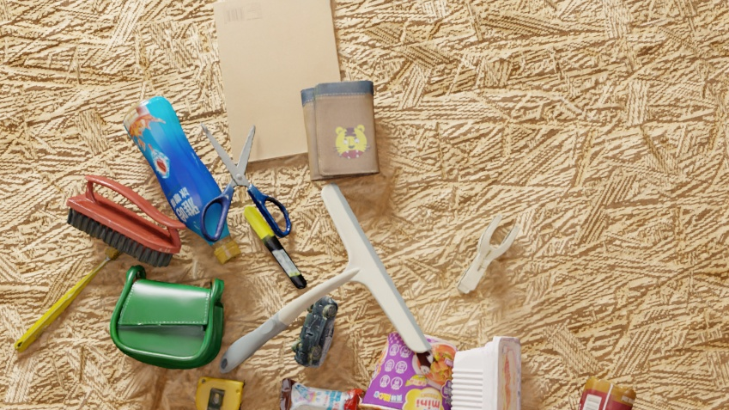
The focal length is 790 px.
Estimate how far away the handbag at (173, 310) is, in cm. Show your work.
Edge pixels: (111, 318), (223, 318)
Physical size across the line of sight ≈ 13.9 cm
Apparent size = 223 - 111 = 112 px
Distance = focal length · physical size / apparent size = 790 · 13.9 / 112 = 98.0 cm
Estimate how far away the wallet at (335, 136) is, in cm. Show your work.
Edge pixels: (335, 82), (342, 178)
Physical size across the line of sight ≈ 11.8 cm
Apparent size = √((342 - 335)² + (178 - 82)²) = 96 px
Distance = focal length · physical size / apparent size = 790 · 11.8 / 96 = 97.1 cm
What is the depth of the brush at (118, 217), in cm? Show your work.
Edge pixels: (71, 197), (177, 253)
Physical size across the line of sight ≈ 14.6 cm
Apparent size = √((177 - 71)² + (253 - 197)²) = 120 px
Distance = focal length · physical size / apparent size = 790 · 14.6 / 120 = 96.1 cm
